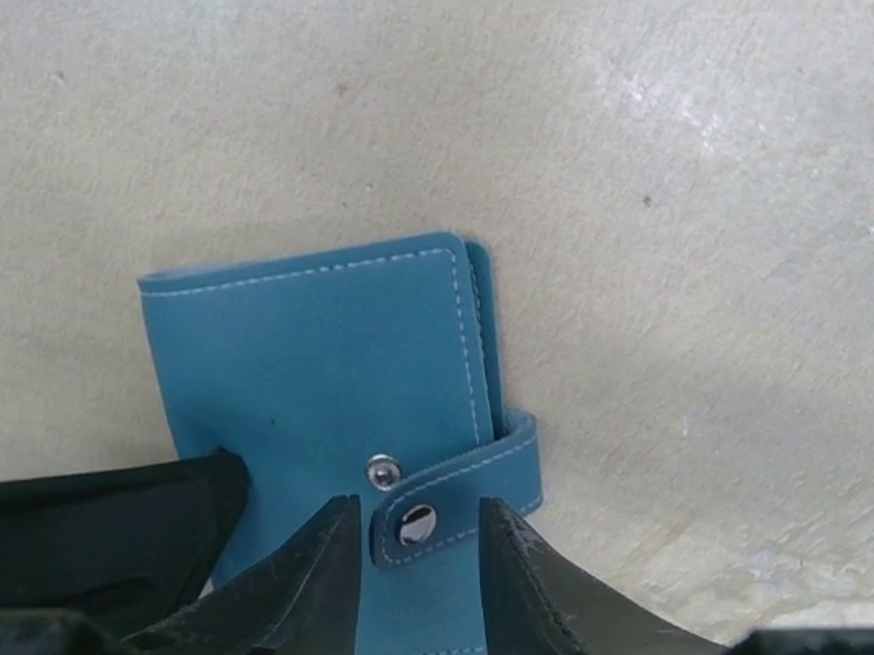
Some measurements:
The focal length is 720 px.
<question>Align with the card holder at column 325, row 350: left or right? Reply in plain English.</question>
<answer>To reach the card holder at column 325, row 350, the hand has to go left.</answer>
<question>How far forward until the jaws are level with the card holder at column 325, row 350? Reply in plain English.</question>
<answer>To be level with the card holder at column 325, row 350, the gripper must still advance 3.4 cm.</answer>
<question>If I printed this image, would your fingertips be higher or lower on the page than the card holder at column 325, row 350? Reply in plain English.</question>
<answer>In the image, the fingertips appear lower than the card holder at column 325, row 350.</answer>
